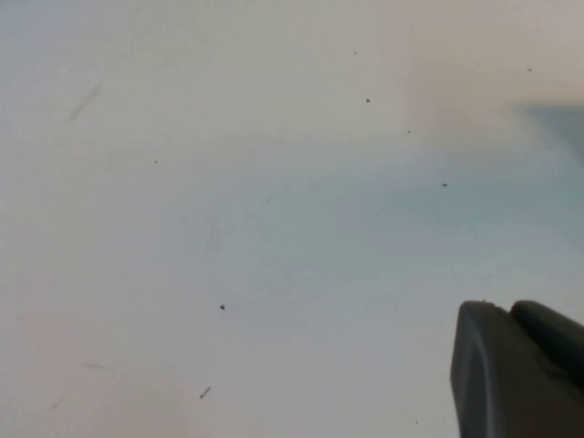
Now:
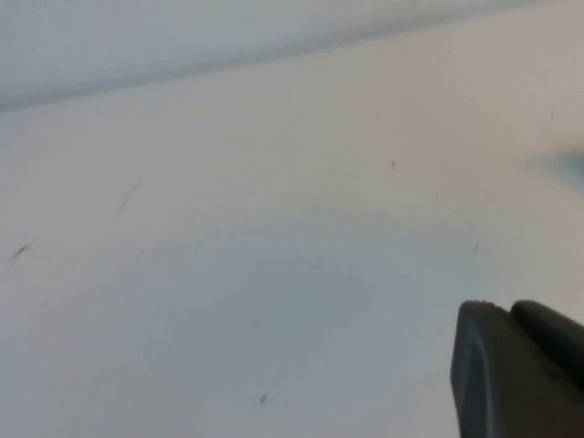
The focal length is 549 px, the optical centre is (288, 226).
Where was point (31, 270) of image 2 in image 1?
out of view
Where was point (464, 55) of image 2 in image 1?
[449, 0]
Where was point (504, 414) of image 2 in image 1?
on the gripper
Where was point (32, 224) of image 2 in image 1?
out of view
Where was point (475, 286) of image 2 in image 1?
[435, 230]
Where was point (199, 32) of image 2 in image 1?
out of view
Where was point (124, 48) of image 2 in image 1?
out of view
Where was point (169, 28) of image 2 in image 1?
out of view
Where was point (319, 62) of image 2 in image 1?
out of view
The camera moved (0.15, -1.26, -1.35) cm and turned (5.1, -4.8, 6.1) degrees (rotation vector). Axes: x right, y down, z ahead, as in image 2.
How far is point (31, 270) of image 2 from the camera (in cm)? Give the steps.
Match in image 1: out of view, so can't triangulate
Depth ≈ 32.6 cm
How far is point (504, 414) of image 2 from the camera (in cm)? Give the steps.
Match in image 1: it moves with the camera, so can't triangulate
Depth ≈ 7.2 cm
